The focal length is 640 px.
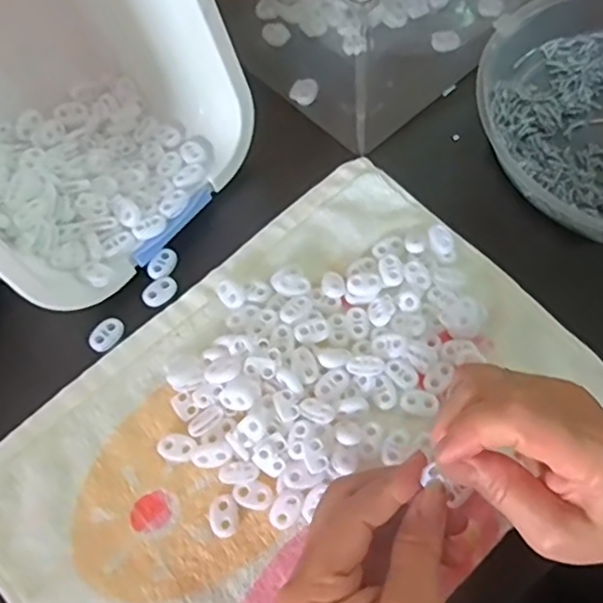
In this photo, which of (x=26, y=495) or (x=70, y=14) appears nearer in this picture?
(x=26, y=495)

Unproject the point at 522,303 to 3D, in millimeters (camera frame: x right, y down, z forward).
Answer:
(143, 1, 397)

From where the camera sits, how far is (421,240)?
0.41 meters

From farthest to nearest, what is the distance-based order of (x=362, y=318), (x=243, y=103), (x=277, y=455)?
(x=243, y=103), (x=362, y=318), (x=277, y=455)

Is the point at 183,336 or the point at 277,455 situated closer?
the point at 277,455

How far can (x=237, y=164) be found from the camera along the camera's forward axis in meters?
0.45

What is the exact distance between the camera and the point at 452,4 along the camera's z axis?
0.52m

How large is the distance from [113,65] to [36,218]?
148 mm

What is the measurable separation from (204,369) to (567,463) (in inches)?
8.53

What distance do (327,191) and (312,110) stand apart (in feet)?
0.25

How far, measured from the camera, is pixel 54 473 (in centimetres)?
37.4

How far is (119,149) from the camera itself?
0.47 meters

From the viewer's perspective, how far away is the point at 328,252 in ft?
1.40

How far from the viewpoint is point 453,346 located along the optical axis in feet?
1.25

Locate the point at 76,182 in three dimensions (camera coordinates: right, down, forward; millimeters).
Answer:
(-146, -78, 441)

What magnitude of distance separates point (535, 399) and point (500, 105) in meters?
0.30

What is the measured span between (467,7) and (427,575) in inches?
17.77

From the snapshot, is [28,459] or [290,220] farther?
[290,220]

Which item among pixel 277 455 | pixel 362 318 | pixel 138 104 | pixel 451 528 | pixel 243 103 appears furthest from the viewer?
pixel 138 104

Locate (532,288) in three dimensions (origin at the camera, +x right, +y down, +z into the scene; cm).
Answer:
(17.1, -1.0, 45.5)

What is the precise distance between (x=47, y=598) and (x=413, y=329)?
0.24 meters

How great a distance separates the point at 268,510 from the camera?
35.4 centimetres

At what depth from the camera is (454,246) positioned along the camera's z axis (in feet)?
1.36
